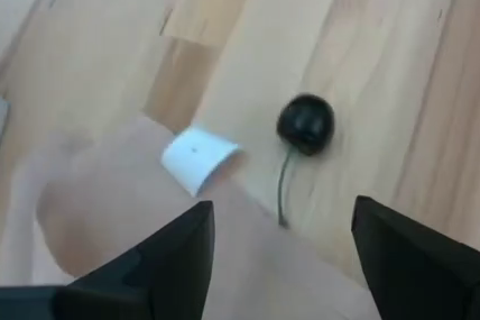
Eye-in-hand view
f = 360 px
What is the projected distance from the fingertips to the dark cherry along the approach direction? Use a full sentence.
Counting only the direction the gripper points, the dark cherry is ahead of the jaw tips by 5.0 centimetres.
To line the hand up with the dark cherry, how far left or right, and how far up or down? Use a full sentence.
Pointing the fingers straight at the dark cherry calls for a shift of 1.4 centimetres to the right and 1.5 centimetres up.
